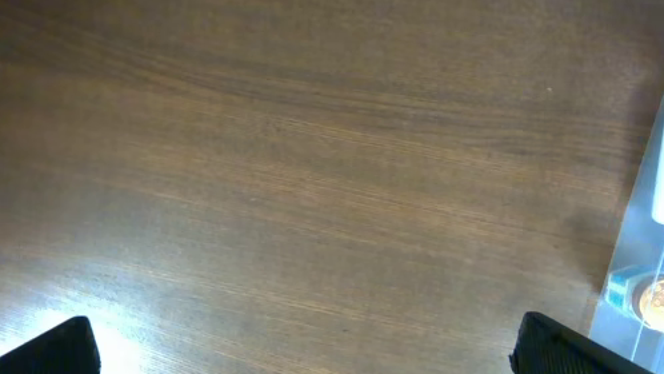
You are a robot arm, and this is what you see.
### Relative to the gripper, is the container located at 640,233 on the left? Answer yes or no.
No.

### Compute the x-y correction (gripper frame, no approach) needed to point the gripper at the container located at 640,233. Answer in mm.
267 millimetres right and 115 millimetres down.

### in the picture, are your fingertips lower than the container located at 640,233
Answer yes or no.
Yes.

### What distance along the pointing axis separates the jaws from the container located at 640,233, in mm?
224 millimetres.

